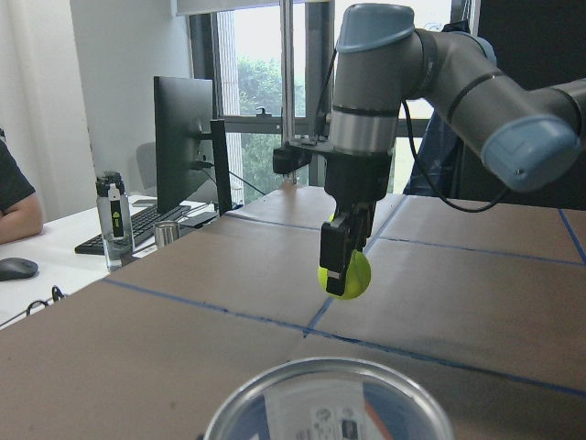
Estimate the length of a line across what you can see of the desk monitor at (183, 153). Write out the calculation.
Physical size ≈ 31.3 cm
Opposite edges: (182, 78), (184, 199)
Size in the image = sqrt((184 - 182)^2 + (199 - 78)^2) = 121 px
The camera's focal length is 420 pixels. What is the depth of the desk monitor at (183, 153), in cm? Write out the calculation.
Distance = focal length * physical size / size in the image = 420 * 31.3 / 121 = 108.6 cm
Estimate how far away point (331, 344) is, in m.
0.565
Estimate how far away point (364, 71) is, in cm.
39.8
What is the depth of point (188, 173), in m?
1.164
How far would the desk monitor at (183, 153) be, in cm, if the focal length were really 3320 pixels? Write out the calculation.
Distance = focal length * physical size / size in the image = 3320 * 31.3 / 121 = 858.8 cm
